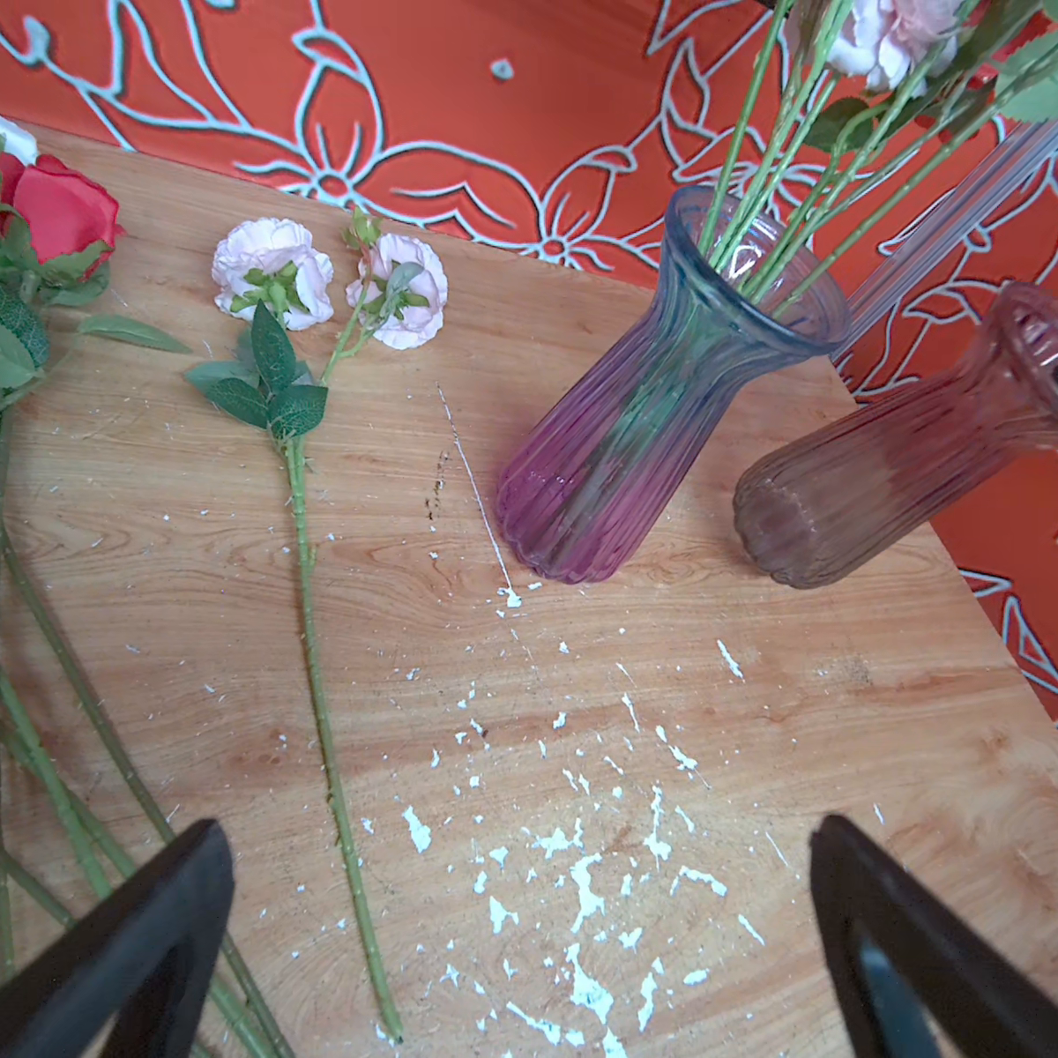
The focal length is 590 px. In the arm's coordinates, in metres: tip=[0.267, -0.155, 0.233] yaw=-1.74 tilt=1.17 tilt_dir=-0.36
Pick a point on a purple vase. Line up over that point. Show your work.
Purple vase: at (629, 439)
Where the gripper would land: (303, 943)
Offset right in the picture ≈ 0.110 m
Offset up in the picture ≈ 0.210 m
Picture right, in the arm's axes = (cos(yaw), sin(yaw)) = (cos(-1.74), sin(-1.74)) = (-0.168, -0.986)
Picture up, in the arm's axes = (-sin(yaw), cos(yaw)) = (0.986, -0.168)
Move = offset right × picture right + offset up × picture up = 0.110 × (-0.168, -0.986) + 0.210 × (0.986, -0.168) = (0.189, -0.144) m
Goal = tip + move = (0.267, -0.155) + (0.189, -0.144) = (0.456, -0.299) m
Length of the move = √(0.189² + (-0.144)²) = 0.238 m
Already lined up (within 0.02 m)? 0.238 ≥ 0.02, so no
